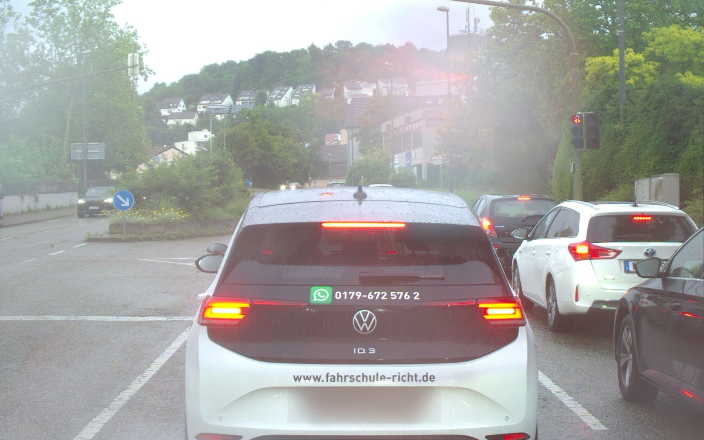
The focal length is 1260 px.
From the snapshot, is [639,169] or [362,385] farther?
[639,169]

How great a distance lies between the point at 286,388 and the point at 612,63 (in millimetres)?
45536

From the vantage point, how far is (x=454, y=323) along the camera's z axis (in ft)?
18.9

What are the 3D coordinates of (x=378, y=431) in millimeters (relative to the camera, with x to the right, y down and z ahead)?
(132, 974, 5709)

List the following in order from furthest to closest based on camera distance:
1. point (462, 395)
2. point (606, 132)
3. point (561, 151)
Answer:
point (561, 151)
point (606, 132)
point (462, 395)

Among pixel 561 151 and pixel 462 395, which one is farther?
pixel 561 151

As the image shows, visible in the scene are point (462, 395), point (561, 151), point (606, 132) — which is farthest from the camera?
point (561, 151)

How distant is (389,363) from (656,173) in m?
24.8

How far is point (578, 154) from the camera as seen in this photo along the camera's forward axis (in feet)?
115

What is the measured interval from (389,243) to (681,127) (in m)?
24.3

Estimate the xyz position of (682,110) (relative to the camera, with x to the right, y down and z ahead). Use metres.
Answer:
(7.65, -2.39, 28.85)

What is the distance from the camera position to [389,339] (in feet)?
19.0

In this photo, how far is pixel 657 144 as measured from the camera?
29.8 meters

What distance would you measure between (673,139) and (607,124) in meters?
1.60

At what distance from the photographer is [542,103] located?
45.8 meters

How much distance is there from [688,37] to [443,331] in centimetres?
4520

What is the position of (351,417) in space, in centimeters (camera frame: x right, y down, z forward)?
(1, 91, 570)

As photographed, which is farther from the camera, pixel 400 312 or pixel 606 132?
pixel 606 132

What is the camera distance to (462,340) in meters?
5.80

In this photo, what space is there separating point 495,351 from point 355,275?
29.8 inches

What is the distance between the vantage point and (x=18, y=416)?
860 centimetres

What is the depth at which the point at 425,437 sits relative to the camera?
5.70 metres

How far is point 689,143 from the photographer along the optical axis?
94.7ft
